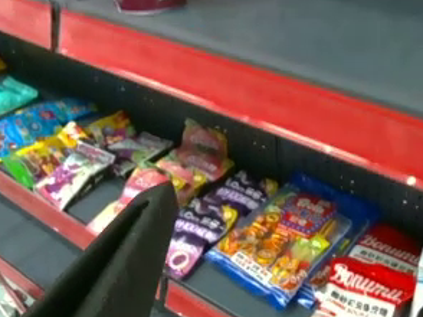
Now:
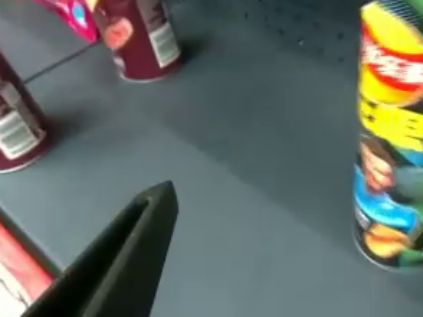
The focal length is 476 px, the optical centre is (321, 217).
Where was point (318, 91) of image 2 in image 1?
out of view
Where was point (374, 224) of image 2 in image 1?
out of view
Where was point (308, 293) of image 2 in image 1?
out of view
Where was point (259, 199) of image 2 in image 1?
[383, 16]
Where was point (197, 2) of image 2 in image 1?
out of view
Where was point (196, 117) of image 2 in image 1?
out of view
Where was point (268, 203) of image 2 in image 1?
[391, 18]
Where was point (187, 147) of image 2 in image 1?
out of view
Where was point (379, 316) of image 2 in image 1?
out of view
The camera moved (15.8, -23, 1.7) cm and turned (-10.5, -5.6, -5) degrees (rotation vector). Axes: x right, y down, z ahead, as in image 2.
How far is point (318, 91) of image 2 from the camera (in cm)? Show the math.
In image 1: out of view, so can't triangulate
Estimated depth ~ 43.2 cm
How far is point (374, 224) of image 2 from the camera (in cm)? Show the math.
In image 1: out of view, so can't triangulate
Estimated depth ~ 28.0 cm
